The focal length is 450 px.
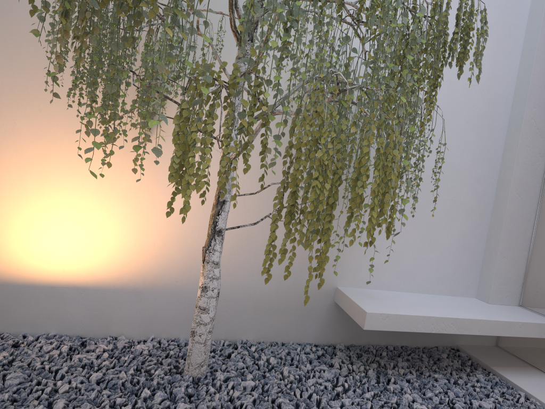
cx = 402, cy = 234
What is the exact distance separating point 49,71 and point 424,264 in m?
2.45

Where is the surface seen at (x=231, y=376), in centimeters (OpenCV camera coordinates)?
(-87, 75, 237)

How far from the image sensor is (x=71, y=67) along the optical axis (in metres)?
1.91

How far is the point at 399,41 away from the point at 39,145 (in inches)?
79.6

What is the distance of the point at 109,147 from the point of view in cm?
256

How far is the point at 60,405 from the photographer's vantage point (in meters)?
1.80

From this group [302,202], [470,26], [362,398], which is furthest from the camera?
[362,398]

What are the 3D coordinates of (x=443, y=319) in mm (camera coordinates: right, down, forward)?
(285, 515, 2728)

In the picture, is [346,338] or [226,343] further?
[346,338]

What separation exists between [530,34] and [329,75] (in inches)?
97.1

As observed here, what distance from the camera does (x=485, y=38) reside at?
84.8 inches

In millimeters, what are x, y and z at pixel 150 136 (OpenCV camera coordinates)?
(-1465, -579, 2628)

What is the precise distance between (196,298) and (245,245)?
440 millimetres

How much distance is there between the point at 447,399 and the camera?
250 centimetres

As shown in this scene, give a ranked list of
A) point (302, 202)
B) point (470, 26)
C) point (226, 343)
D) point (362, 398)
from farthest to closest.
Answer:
1. point (226, 343)
2. point (362, 398)
3. point (470, 26)
4. point (302, 202)

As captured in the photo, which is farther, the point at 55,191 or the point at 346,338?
the point at 346,338

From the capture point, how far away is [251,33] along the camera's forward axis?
2217 mm

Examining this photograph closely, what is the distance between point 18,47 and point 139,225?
3.57ft

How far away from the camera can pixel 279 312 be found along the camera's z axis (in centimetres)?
303

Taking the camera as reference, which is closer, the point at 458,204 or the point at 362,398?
the point at 362,398

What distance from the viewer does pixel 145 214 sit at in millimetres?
2661

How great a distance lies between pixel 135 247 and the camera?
105 inches

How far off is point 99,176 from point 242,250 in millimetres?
896
